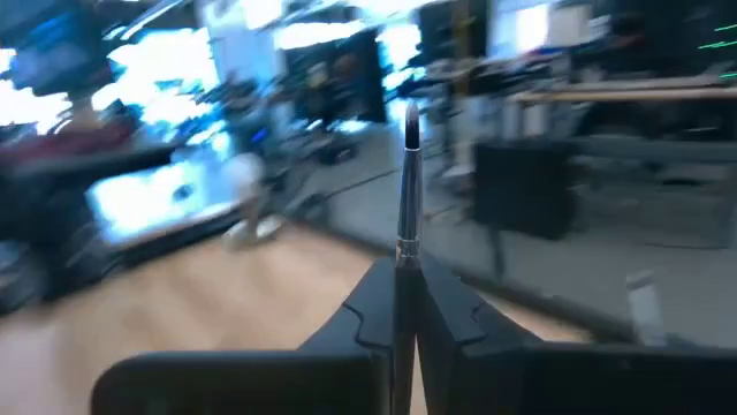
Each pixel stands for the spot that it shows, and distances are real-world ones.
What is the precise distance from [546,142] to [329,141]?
266.4 cm

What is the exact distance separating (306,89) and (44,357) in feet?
13.513

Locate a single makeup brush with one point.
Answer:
(405,197)

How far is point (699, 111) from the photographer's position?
2045 mm

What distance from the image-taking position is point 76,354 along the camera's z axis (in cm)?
43.8

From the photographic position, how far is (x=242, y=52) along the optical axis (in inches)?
152.43

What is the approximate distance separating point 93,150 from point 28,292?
1.684 feet

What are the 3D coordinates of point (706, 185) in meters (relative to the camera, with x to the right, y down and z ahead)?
(2.026, -0.148, 2.194)

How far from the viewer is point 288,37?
4.060 m

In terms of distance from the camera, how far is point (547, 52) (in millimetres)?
2689

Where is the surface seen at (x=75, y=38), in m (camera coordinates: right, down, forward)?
(-0.638, -0.377, 0.814)

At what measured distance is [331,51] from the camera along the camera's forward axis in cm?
409.1

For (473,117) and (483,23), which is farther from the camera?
(473,117)

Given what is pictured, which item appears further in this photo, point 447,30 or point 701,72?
point 447,30

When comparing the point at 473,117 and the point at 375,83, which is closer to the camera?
the point at 473,117

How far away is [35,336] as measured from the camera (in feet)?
1.579

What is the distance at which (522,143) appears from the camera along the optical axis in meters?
2.355

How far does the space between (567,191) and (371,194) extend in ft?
5.500
